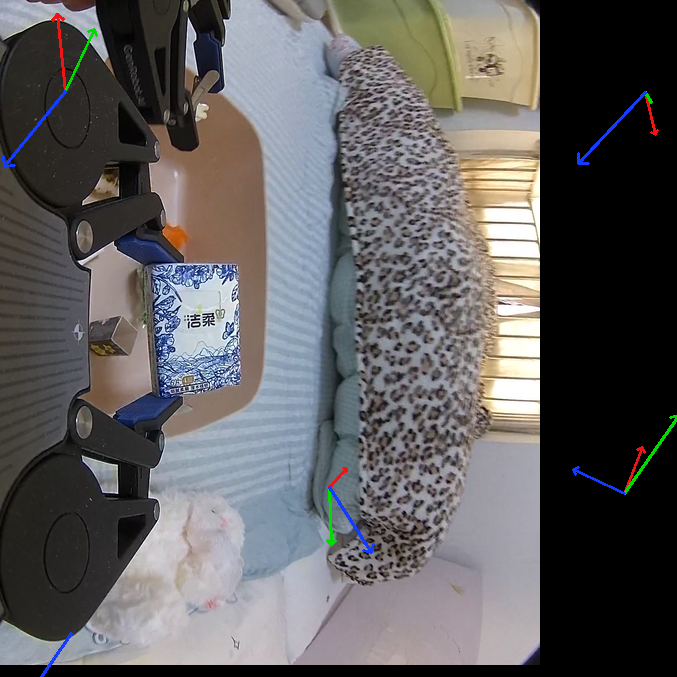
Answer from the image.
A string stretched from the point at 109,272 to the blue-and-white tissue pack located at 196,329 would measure 0.191 metres.
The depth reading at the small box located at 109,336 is 0.220 metres.
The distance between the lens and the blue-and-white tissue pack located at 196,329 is 0.127 metres.
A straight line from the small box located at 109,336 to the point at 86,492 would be 0.191 metres long.
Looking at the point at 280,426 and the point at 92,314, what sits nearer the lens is the point at 92,314.
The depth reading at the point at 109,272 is 0.265 metres.
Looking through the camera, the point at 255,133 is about 0.280 metres away.
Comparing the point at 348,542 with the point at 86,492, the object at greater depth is the point at 348,542.
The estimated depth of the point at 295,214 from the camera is 0.569 metres.
